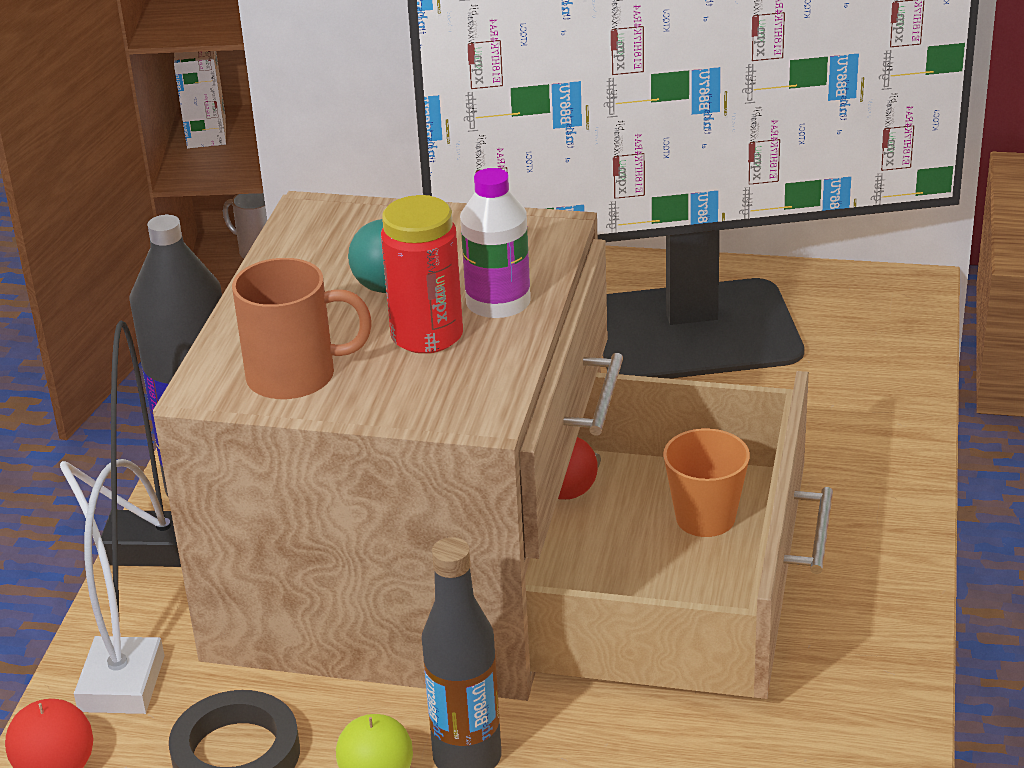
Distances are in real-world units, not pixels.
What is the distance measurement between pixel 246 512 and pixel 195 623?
0.503 feet

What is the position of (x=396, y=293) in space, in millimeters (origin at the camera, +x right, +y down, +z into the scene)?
(-99, -77, 1716)

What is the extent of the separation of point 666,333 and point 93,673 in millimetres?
769

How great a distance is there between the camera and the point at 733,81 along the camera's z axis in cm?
207.8

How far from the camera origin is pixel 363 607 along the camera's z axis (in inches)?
69.64

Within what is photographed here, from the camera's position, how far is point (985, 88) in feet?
7.254

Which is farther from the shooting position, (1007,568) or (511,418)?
(1007,568)

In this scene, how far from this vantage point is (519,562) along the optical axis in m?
1.699

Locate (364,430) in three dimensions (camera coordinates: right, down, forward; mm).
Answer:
(-122, 38, 1661)

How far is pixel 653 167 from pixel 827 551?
1.506ft

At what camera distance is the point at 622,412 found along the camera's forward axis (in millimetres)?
2025

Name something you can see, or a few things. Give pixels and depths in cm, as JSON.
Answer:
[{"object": "cup", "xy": [706, 479], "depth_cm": 188.6}, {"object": "bottle", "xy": [460, 666], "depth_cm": 164.3}]

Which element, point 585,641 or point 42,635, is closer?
point 585,641

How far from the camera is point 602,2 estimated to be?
2.008 m

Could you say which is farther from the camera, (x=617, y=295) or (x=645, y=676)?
(x=617, y=295)

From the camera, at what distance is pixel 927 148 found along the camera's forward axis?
2.155 metres

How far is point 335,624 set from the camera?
5.868ft

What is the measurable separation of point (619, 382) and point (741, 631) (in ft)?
1.198
